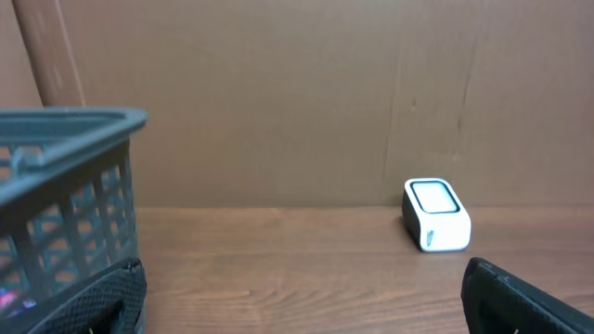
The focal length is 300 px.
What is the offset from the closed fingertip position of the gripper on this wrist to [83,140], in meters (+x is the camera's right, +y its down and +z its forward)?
(-0.145, -0.053, 0.108)

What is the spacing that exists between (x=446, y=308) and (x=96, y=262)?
1.391ft

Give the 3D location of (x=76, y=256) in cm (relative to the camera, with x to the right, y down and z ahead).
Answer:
(-16.3, 6.5, 22.0)

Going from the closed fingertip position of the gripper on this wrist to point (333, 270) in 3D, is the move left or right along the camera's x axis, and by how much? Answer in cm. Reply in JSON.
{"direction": "right", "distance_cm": 5.8}

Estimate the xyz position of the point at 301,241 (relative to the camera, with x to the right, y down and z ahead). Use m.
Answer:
(0.005, 0.137, 0.562)

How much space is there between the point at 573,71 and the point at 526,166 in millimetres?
197

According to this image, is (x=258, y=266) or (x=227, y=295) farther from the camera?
(x=258, y=266)

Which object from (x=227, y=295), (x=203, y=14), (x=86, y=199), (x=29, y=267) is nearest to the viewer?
(x=29, y=267)

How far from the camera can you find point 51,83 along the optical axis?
2.074ft

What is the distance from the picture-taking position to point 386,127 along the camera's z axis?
2.054 feet

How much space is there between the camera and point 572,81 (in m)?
0.578

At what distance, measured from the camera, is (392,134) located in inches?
24.82

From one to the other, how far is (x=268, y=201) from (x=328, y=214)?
0.145 m

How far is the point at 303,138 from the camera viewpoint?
644 mm

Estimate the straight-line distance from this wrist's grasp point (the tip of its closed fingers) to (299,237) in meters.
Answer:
0.490

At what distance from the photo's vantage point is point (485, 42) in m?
0.560

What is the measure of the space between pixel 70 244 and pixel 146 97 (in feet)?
1.616

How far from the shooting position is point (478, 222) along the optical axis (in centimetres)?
61.4

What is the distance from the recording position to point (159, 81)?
2.030 feet

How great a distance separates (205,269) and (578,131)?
2.543 feet

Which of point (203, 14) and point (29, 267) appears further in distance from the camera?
point (203, 14)

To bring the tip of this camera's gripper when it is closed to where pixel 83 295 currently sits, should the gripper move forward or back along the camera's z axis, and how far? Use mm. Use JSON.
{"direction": "back", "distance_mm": 26}

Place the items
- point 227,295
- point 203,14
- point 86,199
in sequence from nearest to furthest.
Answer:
point 86,199, point 227,295, point 203,14

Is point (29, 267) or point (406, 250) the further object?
point (406, 250)

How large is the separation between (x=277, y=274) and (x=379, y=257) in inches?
6.90

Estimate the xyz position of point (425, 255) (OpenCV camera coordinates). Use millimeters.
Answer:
(220, 151, 520)

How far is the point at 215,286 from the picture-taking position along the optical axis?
458mm
